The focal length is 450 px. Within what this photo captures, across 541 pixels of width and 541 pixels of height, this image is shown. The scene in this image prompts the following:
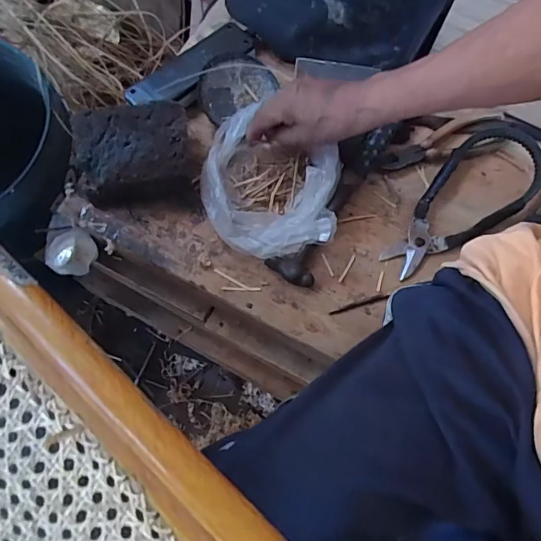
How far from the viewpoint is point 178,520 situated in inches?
9.65

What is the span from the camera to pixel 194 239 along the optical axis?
492 mm

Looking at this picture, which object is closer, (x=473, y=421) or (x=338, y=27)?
(x=473, y=421)

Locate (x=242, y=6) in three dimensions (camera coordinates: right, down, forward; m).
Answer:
(-0.035, -0.333, 0.570)

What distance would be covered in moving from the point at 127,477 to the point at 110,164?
0.320 metres

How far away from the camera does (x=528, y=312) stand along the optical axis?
0.320 metres

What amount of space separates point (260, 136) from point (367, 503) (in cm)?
36.0

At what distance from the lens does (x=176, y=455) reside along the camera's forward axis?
24.8cm

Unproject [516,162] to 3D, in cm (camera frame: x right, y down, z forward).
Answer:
(29.1, -12.8, 53.5)

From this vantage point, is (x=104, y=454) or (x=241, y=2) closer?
(x=104, y=454)

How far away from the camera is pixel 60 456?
0.883 feet

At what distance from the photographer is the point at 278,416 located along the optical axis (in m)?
0.313

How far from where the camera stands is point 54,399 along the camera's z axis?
0.271 m

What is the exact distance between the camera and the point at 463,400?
11.66 inches

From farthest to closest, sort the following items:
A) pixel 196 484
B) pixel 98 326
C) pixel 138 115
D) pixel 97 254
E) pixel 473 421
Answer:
pixel 98 326 > pixel 97 254 > pixel 138 115 > pixel 473 421 > pixel 196 484

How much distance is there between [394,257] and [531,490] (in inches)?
10.12

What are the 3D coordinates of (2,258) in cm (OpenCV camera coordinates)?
(-17.4, -0.8, 29.3)

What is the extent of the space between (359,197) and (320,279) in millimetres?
112

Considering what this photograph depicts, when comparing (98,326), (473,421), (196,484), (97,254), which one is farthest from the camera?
(98,326)

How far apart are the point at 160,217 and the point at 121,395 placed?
0.275m

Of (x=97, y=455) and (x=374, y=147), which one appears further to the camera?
(x=374, y=147)

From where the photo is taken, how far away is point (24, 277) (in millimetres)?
291

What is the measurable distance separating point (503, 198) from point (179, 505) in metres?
0.470
